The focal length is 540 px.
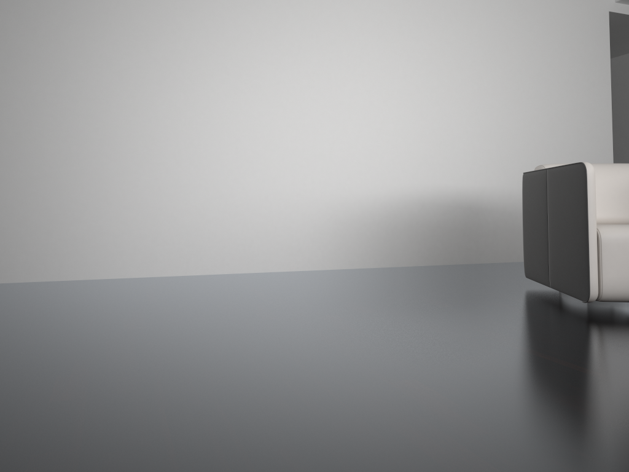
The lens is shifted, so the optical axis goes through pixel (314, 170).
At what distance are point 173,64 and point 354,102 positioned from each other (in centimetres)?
132

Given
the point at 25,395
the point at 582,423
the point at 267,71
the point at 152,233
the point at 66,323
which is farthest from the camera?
the point at 267,71

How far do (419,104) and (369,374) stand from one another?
119 inches

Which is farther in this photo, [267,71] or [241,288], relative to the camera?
[267,71]

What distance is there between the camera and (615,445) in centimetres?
105

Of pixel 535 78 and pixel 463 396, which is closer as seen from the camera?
pixel 463 396

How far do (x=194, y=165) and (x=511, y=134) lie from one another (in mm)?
2632

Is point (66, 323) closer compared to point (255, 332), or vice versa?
point (255, 332)

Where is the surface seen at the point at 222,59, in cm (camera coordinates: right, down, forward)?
(-63, -76, 370)

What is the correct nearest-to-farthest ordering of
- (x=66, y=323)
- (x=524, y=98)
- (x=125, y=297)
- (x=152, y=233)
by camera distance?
(x=66, y=323) < (x=125, y=297) < (x=152, y=233) < (x=524, y=98)

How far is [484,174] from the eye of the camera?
4411 mm

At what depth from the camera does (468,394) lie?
1334 mm

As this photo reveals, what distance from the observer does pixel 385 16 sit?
4167mm

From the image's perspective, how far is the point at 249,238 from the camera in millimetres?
3693

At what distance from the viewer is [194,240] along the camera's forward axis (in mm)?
3563

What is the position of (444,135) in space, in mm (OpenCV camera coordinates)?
(1032, -282, 4295)

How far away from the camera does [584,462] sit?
38.8 inches

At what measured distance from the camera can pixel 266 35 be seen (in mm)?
3819

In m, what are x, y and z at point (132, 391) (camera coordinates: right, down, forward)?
(-0.45, 0.55, 1.35)

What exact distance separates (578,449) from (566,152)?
412 centimetres

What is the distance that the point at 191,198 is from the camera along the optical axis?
357 cm

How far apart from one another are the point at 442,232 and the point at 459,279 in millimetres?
846

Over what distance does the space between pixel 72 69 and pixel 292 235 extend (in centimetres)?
179
